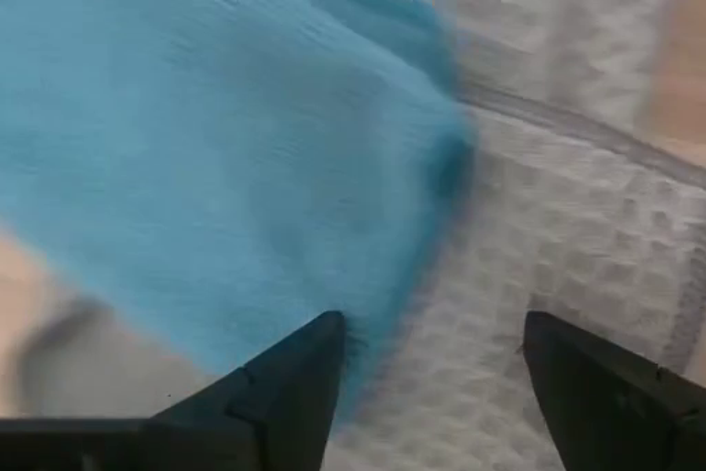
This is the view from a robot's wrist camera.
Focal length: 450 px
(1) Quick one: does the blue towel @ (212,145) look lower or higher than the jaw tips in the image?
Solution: Higher.
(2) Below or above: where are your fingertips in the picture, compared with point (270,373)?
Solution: Above.
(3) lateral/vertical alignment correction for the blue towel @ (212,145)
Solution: Left 6.3 centimetres, up 3.9 centimetres.
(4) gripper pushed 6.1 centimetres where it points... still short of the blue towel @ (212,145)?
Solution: No.
